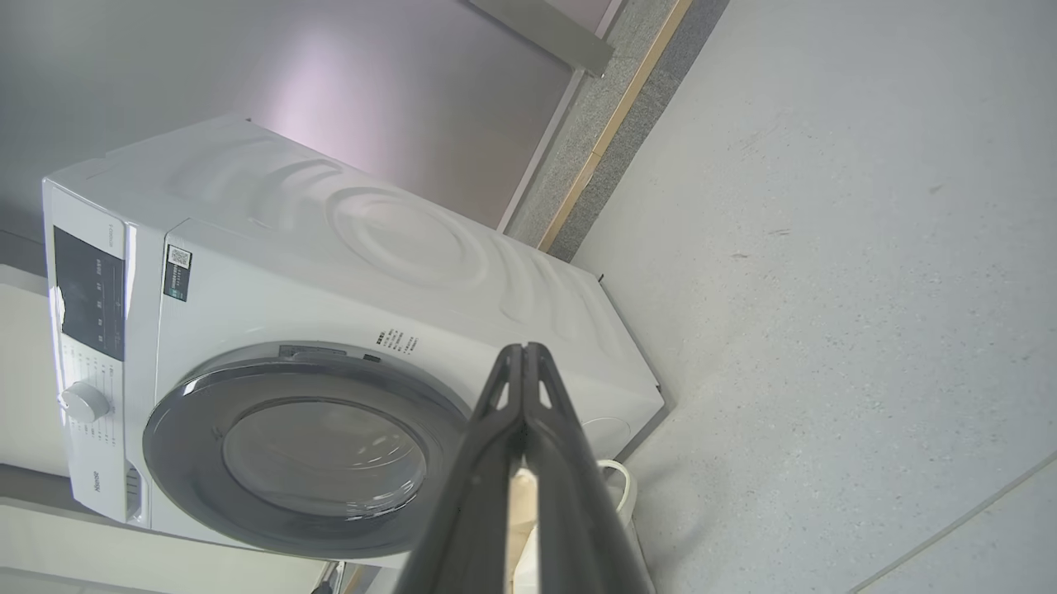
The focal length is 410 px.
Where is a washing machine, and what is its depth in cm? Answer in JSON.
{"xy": [291, 308], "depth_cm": 47.2}
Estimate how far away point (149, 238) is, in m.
0.424
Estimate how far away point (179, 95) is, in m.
1.069
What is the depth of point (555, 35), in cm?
110.5
